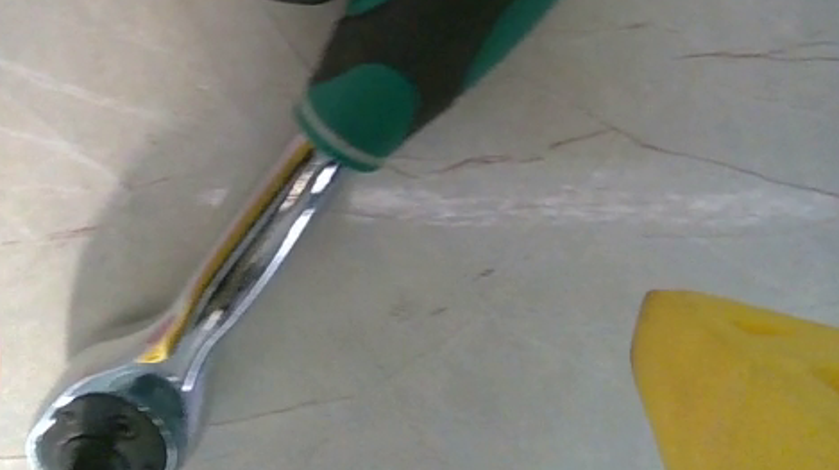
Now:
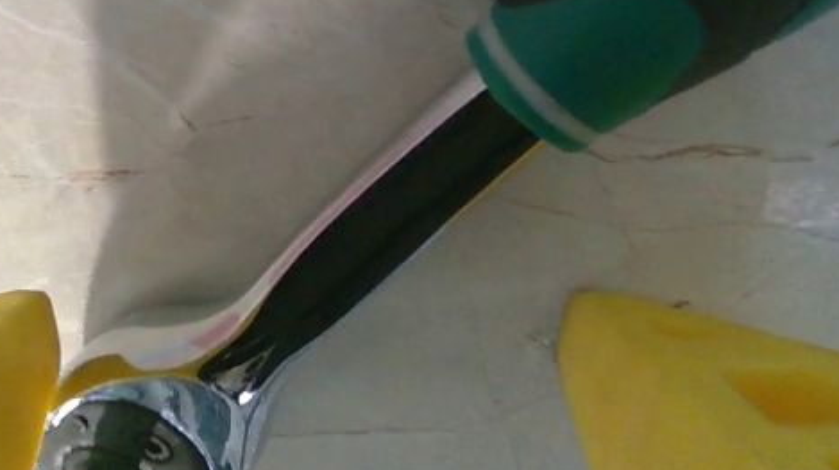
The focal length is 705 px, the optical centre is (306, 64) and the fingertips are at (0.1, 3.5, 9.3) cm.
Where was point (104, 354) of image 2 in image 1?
[82, 363]
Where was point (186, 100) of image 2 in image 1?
[124, 171]
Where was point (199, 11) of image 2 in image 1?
[124, 109]
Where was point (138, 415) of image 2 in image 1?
[109, 403]
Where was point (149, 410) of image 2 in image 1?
[116, 397]
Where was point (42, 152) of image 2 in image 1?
[24, 222]
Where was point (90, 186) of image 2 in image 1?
[62, 243]
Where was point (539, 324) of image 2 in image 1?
[396, 302]
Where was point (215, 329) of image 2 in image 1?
[159, 331]
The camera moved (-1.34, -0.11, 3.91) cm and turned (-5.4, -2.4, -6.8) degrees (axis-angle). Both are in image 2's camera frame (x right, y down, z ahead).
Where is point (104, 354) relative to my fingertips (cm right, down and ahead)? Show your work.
Same point in image 1: (82, 363)
Lens distortion: small
Corrected for the turn = (82, 363) rotated by (5.4, 2.4, 6.8) degrees = (92, 259)
Parallax in y = 259 - 354 = -95 px
Pixels from centre = 259 - 64 = 195 px
Depth = (focal length * move down - pixels from centre * move ahead) / parallax = (705 * (-0.11) - 195 * 3.91) / (-95) = (-77.55 - 762.45) / (-95) = -840 / (-95) = 8.8 cm
Right of the camera = (x - centre x) * depth / focal length = (104 - 306) * 8.8 / 705 = -2.5 cm
Down from the camera = (y - centre y) * depth / focal length = (354 - 64) * 8.8 / 705 = 3.6 cm
Offset = (right, down, depth) - fingertips = (-2.5, 3.6, 8.8) - (0.1, 3.5, 9.3) = (-2.6, 0.1, -0.5) cm
Is that point where the fingertips would close? maybe
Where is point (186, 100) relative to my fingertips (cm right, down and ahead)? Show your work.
Same point in image 1: (124, 171)
Lens distortion: small
Corrected for the turn = (124, 171) rotated by (5.4, 2.4, 6.8) degrees = (149, 83)
Parallax in x = 149 - 186 = -37 px
Pixels from centre = 149 - 306 = -157 px
Depth = (focal length * move right - pixels from centre * move ahead) / parallax = (705 * (-1.34) - (-157) * 3.91) / (-37) = (-944.7 - (-613.87)) / (-37) = -330.83 / (-37) = 8.9 cm
Right of the camera = (x - centre x) * depth / focal length = (186 - 306) * 8.9 / 705 = -1.5 cm
Down from the camera = (y - centre y) * depth / focal length = (100 - 64) * 8.9 / 705 = 0.5 cm
Offset = (right, down, depth) - fingertips = (-1.5, 0.5, 8.9) - (0.1, 3.5, 9.3) = (-1.6, -3.0, -0.4) cm
Is that point where the fingertips would close? no
